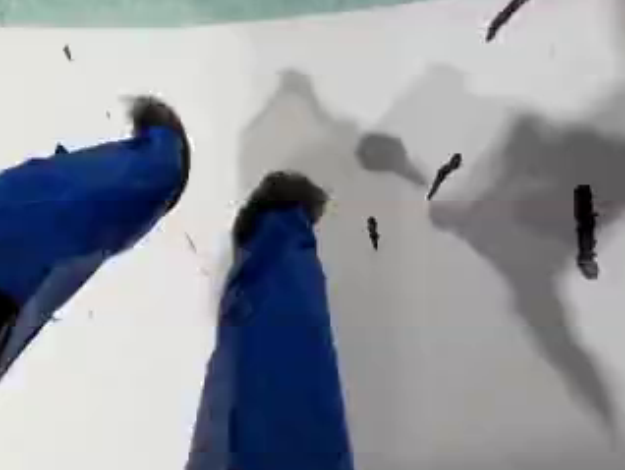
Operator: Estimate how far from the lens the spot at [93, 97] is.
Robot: Close to 21.0 cm.
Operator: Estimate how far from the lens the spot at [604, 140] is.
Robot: Close to 16.6 cm.
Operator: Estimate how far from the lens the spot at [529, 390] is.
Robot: Close to 17.8 cm.
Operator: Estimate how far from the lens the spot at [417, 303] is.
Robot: Close to 18.5 cm.
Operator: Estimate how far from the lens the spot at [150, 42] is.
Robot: Close to 20.2 cm.
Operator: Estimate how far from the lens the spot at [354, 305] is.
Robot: Close to 19.0 cm.
